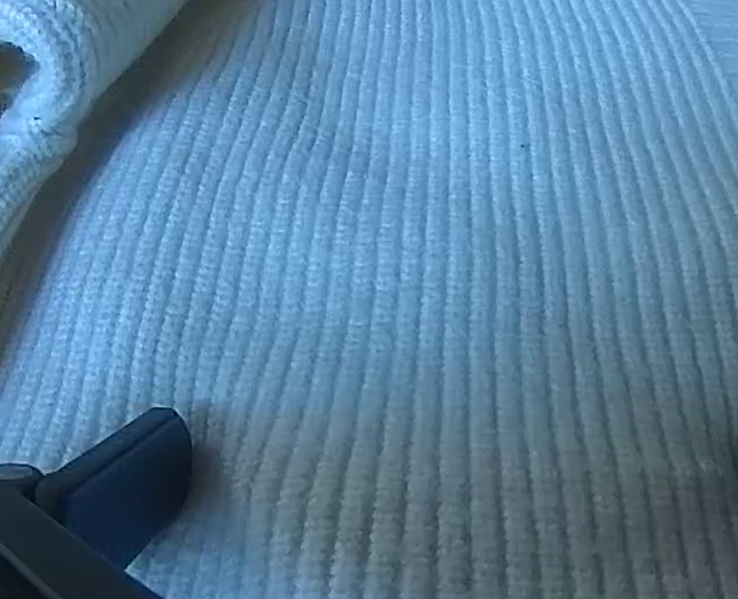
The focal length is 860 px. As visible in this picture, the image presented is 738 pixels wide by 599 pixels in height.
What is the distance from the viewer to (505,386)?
149 mm

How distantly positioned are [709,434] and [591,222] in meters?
0.057

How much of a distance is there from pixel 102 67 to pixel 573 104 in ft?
0.381

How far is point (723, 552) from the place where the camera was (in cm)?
12.2

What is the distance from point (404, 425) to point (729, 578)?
5.9 cm

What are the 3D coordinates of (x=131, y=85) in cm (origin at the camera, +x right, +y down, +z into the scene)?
(-6.5, -5.6, 22.1)

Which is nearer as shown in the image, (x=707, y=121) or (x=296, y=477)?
(x=296, y=477)

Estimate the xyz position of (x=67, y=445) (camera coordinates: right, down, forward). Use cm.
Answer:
(-5.4, 2.7, 14.6)

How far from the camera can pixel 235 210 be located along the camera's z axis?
0.184m

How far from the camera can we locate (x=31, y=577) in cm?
7.5

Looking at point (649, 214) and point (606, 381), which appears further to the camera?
point (649, 214)

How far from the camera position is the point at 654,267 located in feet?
0.545

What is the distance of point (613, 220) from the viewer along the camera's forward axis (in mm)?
177

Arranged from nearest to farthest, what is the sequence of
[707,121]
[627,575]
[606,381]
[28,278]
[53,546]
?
[53,546], [627,575], [606,381], [28,278], [707,121]

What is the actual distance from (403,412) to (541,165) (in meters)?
0.076

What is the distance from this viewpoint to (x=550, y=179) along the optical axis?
0.622 ft

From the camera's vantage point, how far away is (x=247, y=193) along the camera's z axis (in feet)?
0.616

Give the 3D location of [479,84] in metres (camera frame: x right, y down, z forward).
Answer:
(0.029, -0.056, 0.219)

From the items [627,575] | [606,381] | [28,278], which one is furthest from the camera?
[28,278]

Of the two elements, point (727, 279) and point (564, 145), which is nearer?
point (727, 279)

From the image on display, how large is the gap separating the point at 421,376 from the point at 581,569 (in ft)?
0.149

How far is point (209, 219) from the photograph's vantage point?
0.183 m

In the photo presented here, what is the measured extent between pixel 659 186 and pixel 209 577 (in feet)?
0.420
